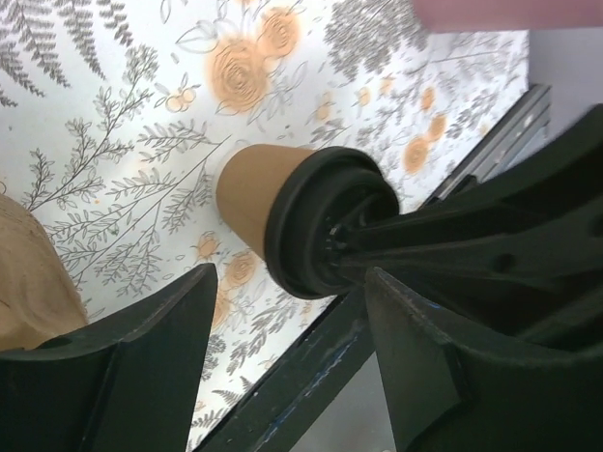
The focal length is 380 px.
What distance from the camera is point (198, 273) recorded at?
129 mm

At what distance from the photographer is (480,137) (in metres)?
0.471

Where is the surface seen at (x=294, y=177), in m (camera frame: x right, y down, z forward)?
(-0.004, -0.024, 0.187)

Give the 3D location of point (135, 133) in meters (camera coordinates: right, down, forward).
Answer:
(-0.096, -0.053, 0.216)

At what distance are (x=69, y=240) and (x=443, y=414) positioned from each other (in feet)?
0.701

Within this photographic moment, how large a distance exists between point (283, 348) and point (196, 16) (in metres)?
0.283

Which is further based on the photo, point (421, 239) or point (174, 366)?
point (421, 239)

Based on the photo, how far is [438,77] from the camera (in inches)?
14.89

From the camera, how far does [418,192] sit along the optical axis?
425 millimetres

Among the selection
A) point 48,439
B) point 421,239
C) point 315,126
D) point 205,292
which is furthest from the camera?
point 315,126

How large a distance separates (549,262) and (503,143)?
45.7cm

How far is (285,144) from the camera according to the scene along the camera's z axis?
287mm

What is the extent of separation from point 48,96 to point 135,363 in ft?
0.562

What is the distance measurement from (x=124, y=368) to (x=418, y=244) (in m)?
0.145

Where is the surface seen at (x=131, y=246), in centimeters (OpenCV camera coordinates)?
(-10.7, 1.3, 23.6)

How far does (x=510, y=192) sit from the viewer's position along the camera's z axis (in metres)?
0.150

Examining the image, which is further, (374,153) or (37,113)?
(374,153)

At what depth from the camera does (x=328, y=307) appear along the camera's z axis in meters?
0.393

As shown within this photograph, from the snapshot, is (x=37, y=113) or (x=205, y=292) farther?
(x=37, y=113)

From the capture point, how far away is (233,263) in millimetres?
292

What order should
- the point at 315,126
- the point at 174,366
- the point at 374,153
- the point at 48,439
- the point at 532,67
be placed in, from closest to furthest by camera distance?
the point at 48,439 → the point at 174,366 → the point at 315,126 → the point at 374,153 → the point at 532,67

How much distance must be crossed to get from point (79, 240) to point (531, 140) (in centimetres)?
61.0

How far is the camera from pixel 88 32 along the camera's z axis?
0.186 meters
